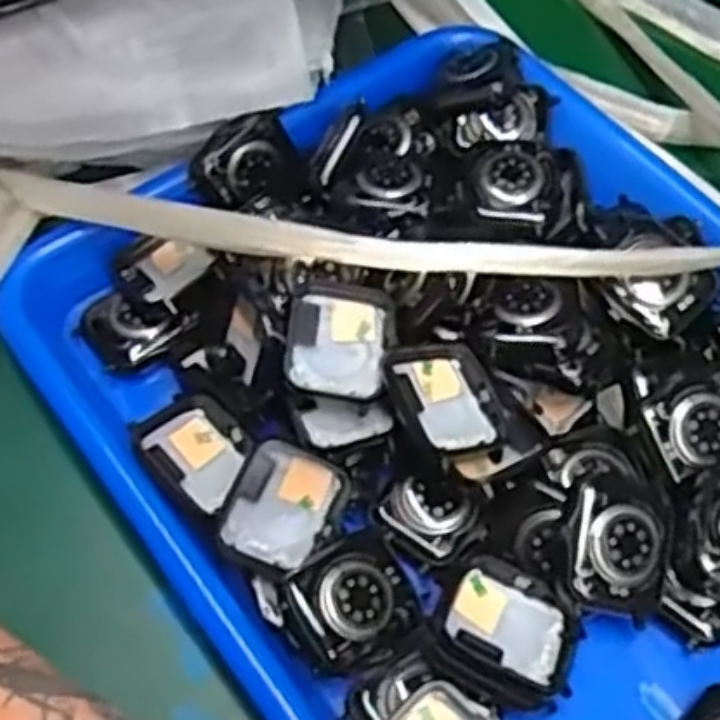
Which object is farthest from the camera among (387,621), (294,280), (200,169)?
(200,169)

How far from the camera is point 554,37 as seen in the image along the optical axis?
54.9cm

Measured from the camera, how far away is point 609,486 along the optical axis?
337 mm

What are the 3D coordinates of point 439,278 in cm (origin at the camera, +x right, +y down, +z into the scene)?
(2.8, -2.8, 36.5)

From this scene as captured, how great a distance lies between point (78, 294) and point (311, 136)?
11.8 cm

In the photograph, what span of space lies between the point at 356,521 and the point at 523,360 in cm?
8.1

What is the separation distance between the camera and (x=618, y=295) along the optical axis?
0.379m

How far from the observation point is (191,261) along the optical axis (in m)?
0.410

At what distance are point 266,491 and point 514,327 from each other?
0.103m

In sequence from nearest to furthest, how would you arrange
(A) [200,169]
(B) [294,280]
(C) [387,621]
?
(C) [387,621]
(B) [294,280]
(A) [200,169]

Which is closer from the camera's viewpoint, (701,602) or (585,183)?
(701,602)

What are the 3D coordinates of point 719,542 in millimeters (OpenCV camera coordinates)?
(114, 58, 332)

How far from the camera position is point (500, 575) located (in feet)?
1.122

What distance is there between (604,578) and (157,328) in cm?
18.7

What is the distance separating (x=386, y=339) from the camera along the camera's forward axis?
1.220ft

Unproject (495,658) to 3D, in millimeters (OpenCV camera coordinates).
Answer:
(42, 92, 322)

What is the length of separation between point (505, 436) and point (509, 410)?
0.014 m

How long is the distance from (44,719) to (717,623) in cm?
21.2

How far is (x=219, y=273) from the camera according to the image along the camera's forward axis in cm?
38.8

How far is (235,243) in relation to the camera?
36.4 cm

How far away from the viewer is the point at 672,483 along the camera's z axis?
35.0 cm

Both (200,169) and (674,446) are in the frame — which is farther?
(200,169)
